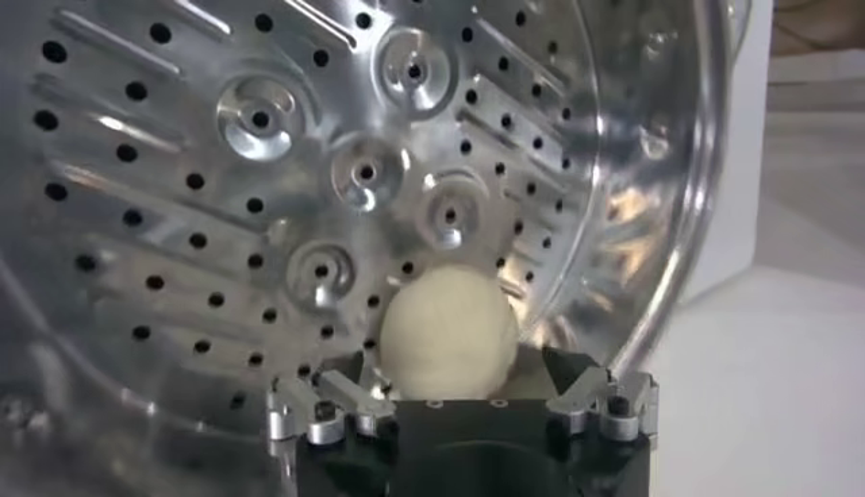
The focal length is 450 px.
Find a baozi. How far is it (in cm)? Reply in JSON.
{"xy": [446, 331], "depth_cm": 20.7}
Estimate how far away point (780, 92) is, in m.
1.171
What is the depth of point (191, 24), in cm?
16.3
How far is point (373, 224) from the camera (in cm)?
21.6
